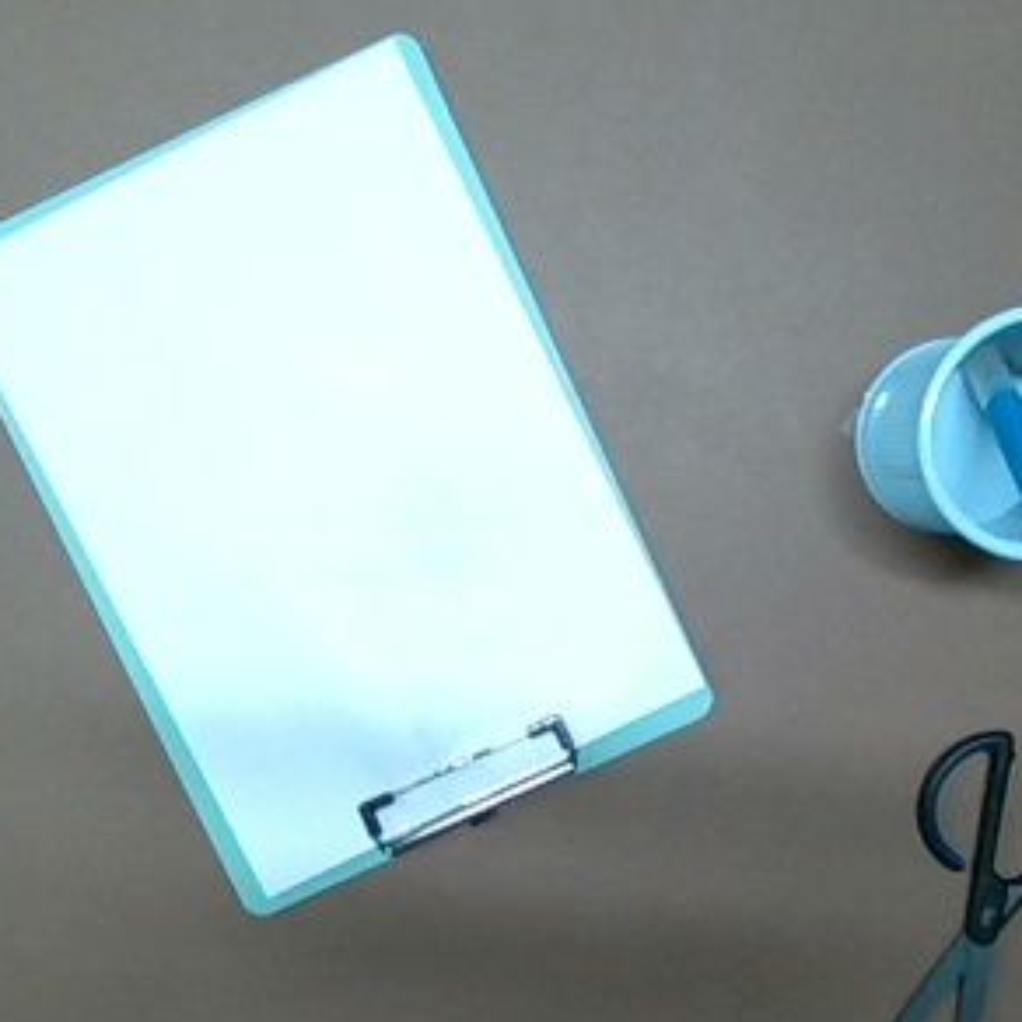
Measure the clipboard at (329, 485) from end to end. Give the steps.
Real span ≈ 30.6 cm
Edges: (168, 145), (484, 812)
Span in pixels = √((484 − 168)² + (812 − 145)²) = 738 px
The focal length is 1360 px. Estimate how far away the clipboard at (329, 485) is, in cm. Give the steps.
Depth = focal length × real span / span in pixels = 1360 × 30.6 / 738 = 56.4 cm
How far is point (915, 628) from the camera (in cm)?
57.6
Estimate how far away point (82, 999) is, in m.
0.592
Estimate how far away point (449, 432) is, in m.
0.565
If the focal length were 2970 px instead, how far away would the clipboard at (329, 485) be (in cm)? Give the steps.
Depth = focal length × real span / span in pixels = 2970 × 30.6 / 738 = 123.1 cm
